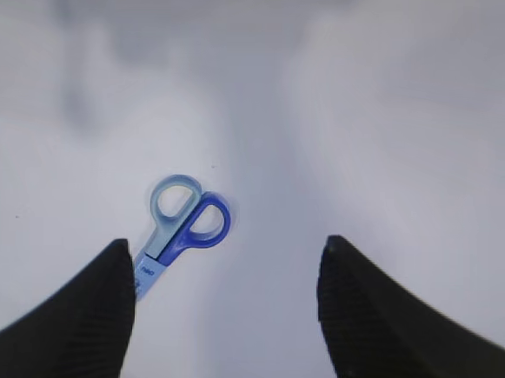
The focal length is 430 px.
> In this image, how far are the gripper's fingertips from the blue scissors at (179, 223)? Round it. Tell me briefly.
Roughly 15 cm.
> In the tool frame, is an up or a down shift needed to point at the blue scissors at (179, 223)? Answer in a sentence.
Shift down.
